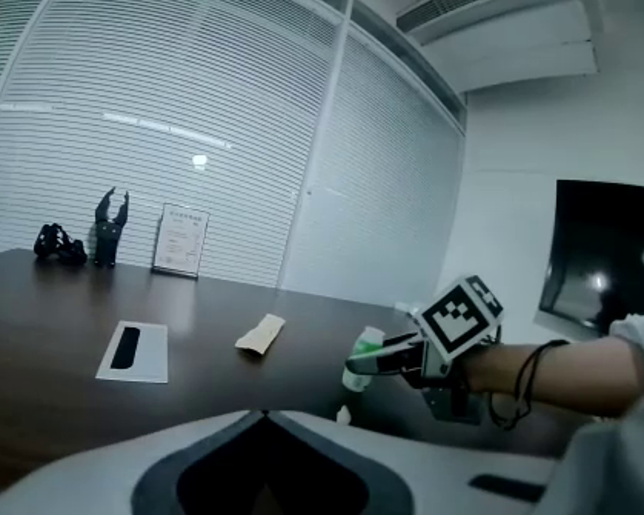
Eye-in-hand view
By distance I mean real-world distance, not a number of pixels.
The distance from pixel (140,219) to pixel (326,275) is 77.3 cm.
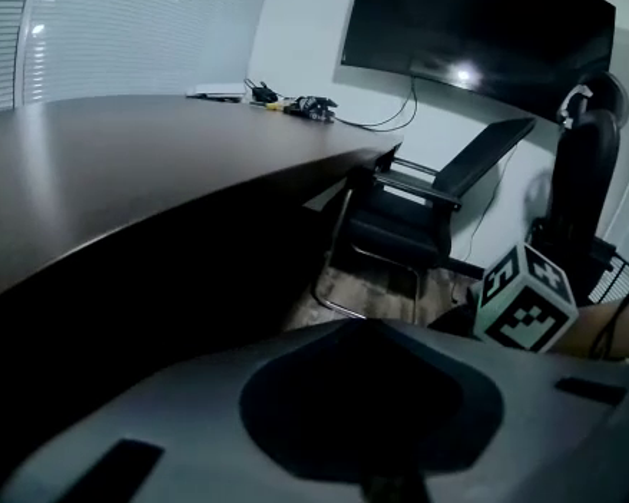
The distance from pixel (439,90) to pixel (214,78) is 128.2 cm.
